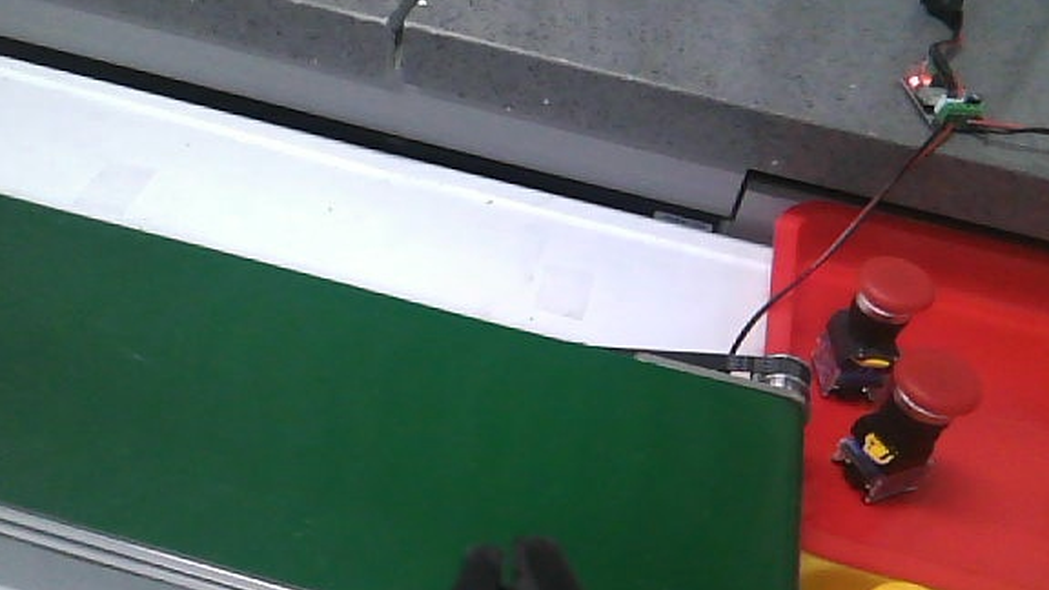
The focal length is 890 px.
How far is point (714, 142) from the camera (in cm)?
51.7
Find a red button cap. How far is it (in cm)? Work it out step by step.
Position in the image: (936, 385)
Opposite edges: (895, 386), (980, 386)
Apparent size = 980 - 895 = 85 px
True size ≈ 3.6 cm
Depth = focal length * true size / apparent size = 890 * 3.6 / 85 = 37.7 cm
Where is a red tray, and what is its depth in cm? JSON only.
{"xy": [993, 530], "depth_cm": 43.2}
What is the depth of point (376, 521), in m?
0.329
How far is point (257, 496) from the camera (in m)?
0.330
